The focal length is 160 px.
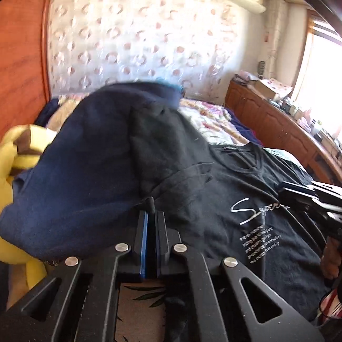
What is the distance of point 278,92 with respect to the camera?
1374 mm

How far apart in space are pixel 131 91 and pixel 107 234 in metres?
0.195

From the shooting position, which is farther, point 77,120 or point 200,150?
point 200,150

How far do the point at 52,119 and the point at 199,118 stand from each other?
0.909 m

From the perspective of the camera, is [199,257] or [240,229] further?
[240,229]

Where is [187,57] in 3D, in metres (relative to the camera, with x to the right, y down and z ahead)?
(0.232, -1.312, 1.542)

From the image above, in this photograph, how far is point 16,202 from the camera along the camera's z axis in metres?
0.087

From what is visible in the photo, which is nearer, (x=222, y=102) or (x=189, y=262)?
(x=189, y=262)

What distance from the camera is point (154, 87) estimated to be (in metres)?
0.225

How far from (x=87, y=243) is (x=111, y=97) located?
0.198m

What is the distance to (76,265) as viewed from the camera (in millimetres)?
56

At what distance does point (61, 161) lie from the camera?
140mm

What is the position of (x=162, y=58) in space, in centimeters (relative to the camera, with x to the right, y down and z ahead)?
(-5.9, -126.2, 151.2)

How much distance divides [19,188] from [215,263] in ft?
0.554

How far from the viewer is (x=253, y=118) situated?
1.615 m

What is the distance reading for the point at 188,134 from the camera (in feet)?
0.766

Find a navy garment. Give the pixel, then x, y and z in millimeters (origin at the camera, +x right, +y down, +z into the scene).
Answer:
(71,171), at (-98, 0, 139)

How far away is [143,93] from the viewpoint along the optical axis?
0.211 metres
